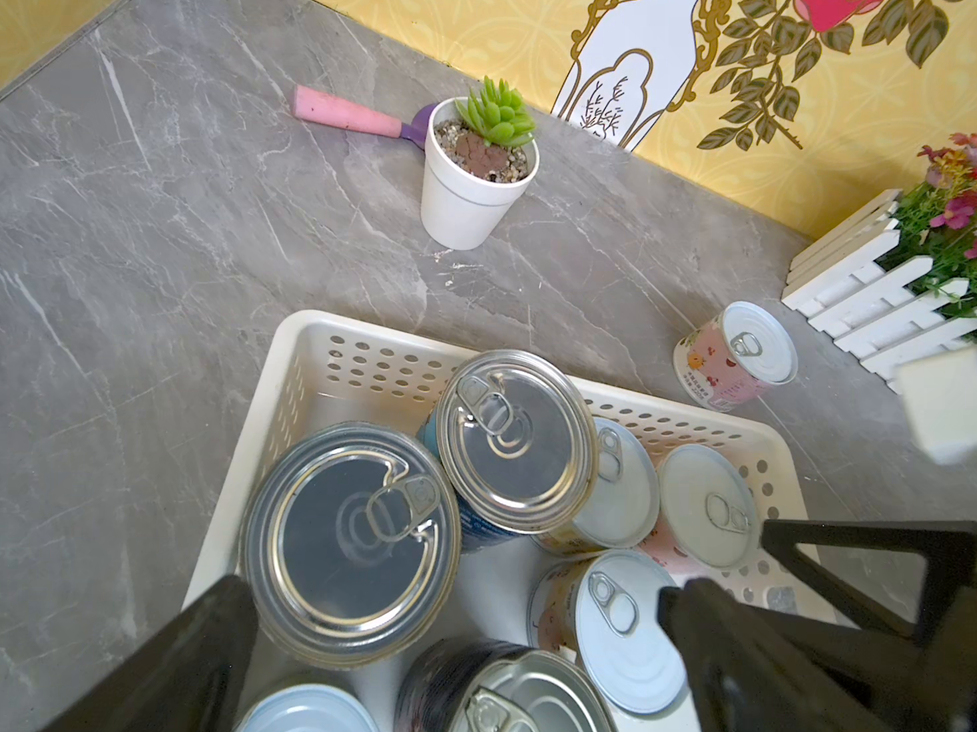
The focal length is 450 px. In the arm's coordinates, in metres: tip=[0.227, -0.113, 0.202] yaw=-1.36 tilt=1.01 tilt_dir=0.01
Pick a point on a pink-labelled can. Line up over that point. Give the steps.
Pink-labelled can: pixel (735, 357)
Where the gripper would land: (388, 609)
Error right in the image ≈ 0.283 m
Error up in the image ≈ 0.171 m
Image right, in the arm's axes = (cos(yaw), sin(yaw)) = (cos(-1.36), sin(-1.36)) = (0.209, -0.978)
Image up, in the arm's axes = (-sin(yaw), cos(yaw)) = (0.978, 0.209)
Move = error right × image right + error up × image up = 0.283 × (0.209, -0.978) + 0.171 × (0.978, 0.209) = (0.226, -0.241) m
Goal = tip + move = (0.227, -0.113) + (0.226, -0.241) = (0.453, -0.354) m
Length of the move = √(0.226² + (-0.241)²) = 0.330 m
Lined up before moving (within 0.02 m)? 0.330 ≥ 0.02, so no
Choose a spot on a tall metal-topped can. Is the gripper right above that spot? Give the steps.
Tall metal-topped can: pixel (349, 543)
Where the gripper would land: (388, 609)
Error right in the image ≈ -0.017 m
Error up in the image ≈ 0.022 m
Image right, in the arm's axes = (cos(yaw), sin(yaw)) = (cos(-1.36), sin(-1.36)) = (0.209, -0.978)
Image up, in the arm's axes = (-sin(yaw), cos(yaw)) = (0.978, 0.209)
Move = error right × image right + error up × image up = -0.017 × (0.209, -0.978) + 0.022 × (0.978, 0.209) = (0.018, 0.021) m
Goal = tip + move = (0.227, -0.113) + (0.018, 0.021) = (0.245, -0.092) m
Length of the move = √(0.018² + 0.021²) = 0.028 m
Lined up (within 0.02 m)? 0.028 ≥ 0.02, so no
